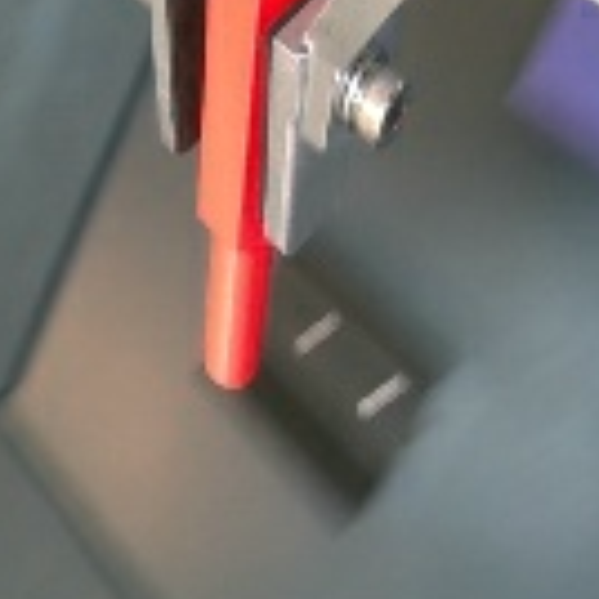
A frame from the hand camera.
Query: At what distance from the camera does the fixture at (350, 373) appear, in mm?
Result: 442 mm.
Query: Is pixel (279, 520) further back in the scene than pixel (24, 426)? Reply YES or NO.
Result: NO.
Query: Depth estimate for pixel (341, 574), please. Use mm.
Result: 451 mm.
Query: How far does pixel (413, 248) lie from the point of view of this shot, in mm?
Result: 436 mm.
Query: Distance to pixel (328, 493) exceeds distance to pixel (373, 105) by how much, in mm?
Result: 303 mm.
Query: How far into the scene is pixel (565, 194), counting from the camera, in mm?
Result: 408 mm.
Query: Compute the norm of the vector from pixel (24, 426) to pixel (279, 520). Use mm.
Result: 223 mm.
Query: Taking depth into account, what's the distance between pixel (565, 194) and the fixture at (350, 373), in mm?
Result: 144 mm.
